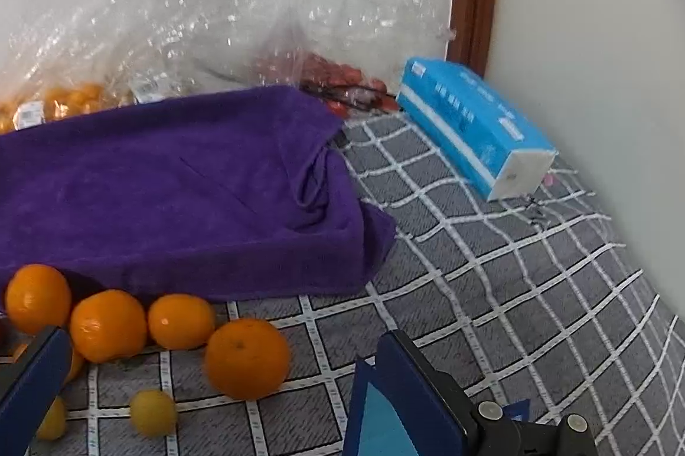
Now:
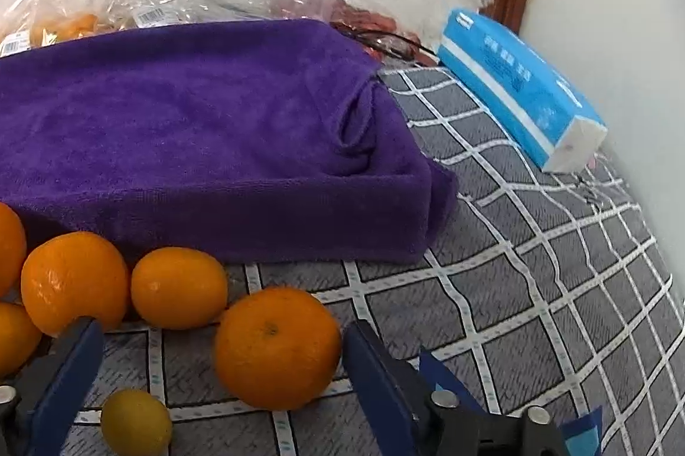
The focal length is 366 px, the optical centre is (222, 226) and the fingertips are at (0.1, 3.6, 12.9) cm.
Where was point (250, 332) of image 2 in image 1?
[225, 349]
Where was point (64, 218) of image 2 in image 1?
[97, 277]
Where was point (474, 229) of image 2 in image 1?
[408, 263]
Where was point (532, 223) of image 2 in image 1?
[467, 251]
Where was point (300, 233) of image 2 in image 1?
[264, 279]
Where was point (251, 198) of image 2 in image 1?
[229, 256]
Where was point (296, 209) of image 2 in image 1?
[260, 262]
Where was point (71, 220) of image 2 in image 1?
[102, 278]
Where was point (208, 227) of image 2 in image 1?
[201, 278]
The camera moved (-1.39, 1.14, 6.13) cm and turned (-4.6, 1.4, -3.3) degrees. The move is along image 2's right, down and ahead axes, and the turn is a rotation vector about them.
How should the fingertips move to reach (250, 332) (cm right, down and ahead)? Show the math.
In image 1: (225, 349)
Lens distortion: small
With the camera's turn undone = (225, 349) rotated by (4.6, -1.4, 3.3) degrees = (210, 317)
Disparity in x = 210 - 250 = -40 px
Pixels from centre = 210 - 222 = -12 px
Depth = (focal length · move right - pixels from centre · move ahead) / disparity = (366 · (-1.39) - (-12) · 6.13) / (-40) = (-508.74 - (-73.56)) / (-40) = -435.18 / (-40) = 10.9 cm
Right of the camera = (x - centre x) · depth / focal length = (250 - 222) · 10.9 / 366 = 0.8 cm
Down from the camera = (y - centre y) · depth / focal length = (332 - 226) · 10.9 / 366 = 3.2 cm
From the fingertips = (right, down, depth) - fingertips = (0.8, 3.2, 10.9) - (0.1, 3.6, 12.9) = (0.7, -0.4, -2.0) cm
Would the fingertips close on that exact spot? yes
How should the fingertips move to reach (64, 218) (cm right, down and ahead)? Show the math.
In image 1: (97, 277)
Lens distortion: too large to triangulate
Estimated depth ≈ 13.6 cm
Right of the camera ≈ -6.3 cm
Down from the camera ≈ -0.3 cm
From the fingertips = (right, down, depth) - fingertips = (-6.3, -0.3, 13.6) - (0.1, 3.6, 12.9) = (-6.4, -3.9, 0.7) cm
Would the fingertips close on that exact spot? no
